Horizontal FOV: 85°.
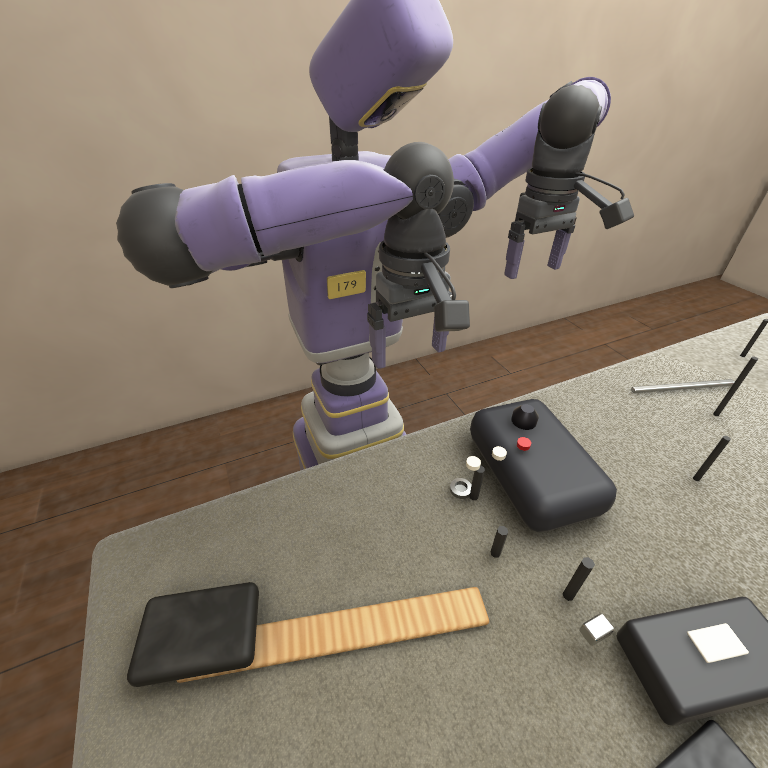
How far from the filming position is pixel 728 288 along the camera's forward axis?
2765 mm

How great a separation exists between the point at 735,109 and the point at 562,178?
97.87 inches

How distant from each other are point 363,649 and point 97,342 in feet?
4.791

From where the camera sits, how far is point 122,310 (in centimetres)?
143.4

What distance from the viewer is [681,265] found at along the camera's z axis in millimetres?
2668

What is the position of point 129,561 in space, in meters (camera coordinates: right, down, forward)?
(-0.346, 0.241, 0.564)

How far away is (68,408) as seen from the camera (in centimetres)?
155.3

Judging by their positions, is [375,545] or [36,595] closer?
[375,545]

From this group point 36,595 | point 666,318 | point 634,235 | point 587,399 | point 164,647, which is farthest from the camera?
point 666,318

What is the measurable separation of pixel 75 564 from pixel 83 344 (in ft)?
2.371

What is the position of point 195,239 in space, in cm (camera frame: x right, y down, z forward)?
(-15.1, -11.5, 33.2)

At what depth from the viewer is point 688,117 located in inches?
78.08

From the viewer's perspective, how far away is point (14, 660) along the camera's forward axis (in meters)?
1.102

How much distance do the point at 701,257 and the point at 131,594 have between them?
11.215 ft

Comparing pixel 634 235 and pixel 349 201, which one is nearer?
pixel 349 201

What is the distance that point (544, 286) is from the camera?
2248mm

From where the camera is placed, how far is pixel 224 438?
1.722 meters

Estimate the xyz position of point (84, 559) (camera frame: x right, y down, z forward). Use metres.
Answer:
(-0.951, 0.557, 1.318)

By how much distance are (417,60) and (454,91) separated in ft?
4.144

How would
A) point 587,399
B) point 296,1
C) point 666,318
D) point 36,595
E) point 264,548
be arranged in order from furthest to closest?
point 666,318, point 36,595, point 296,1, point 587,399, point 264,548

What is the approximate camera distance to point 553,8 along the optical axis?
1.448 m

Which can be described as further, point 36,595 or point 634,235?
point 634,235

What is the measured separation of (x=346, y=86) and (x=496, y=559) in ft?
2.028
